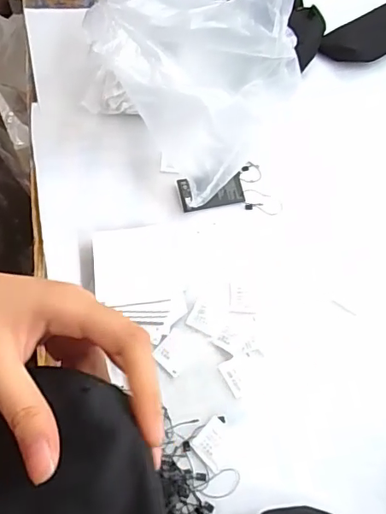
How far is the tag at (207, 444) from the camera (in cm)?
51.3
